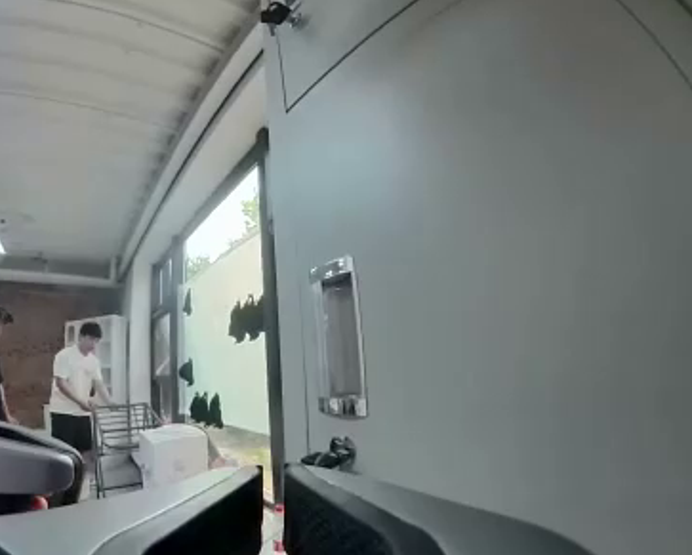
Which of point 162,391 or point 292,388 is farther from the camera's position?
point 162,391

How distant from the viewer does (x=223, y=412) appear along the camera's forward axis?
171.2 centimetres

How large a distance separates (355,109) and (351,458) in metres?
0.246

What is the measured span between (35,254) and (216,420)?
3319mm

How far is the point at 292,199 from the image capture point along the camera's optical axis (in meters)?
0.250

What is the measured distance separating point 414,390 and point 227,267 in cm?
195.2

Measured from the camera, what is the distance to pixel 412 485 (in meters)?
0.136

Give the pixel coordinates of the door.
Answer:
[557,277]

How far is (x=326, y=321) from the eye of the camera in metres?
0.201

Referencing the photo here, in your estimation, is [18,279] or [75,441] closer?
[75,441]

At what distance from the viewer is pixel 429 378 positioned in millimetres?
146

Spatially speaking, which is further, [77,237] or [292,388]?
[77,237]

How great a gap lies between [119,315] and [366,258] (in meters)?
4.185

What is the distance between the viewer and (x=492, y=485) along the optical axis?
112 millimetres

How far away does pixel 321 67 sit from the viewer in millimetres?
250

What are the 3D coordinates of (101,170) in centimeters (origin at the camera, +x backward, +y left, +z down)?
(-184.6, 196.7, -100.3)

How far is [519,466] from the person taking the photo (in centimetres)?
10.8

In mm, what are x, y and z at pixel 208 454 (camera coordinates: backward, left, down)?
(-1124, 641, 866)
